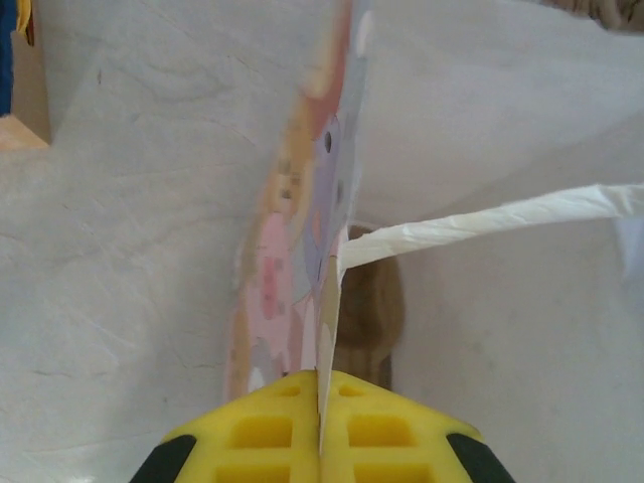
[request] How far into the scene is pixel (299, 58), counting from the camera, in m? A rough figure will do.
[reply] The camera is 0.36 meters from pixel (299, 58).
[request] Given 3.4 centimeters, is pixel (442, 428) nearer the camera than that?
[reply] No
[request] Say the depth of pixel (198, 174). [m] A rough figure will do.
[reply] Looks like 0.33 meters.
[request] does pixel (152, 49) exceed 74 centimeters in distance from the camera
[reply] No
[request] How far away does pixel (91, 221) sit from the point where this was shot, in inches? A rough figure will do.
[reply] Looks like 12 inches.
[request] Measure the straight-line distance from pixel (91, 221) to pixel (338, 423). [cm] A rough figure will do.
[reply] Approximately 30 centimeters.
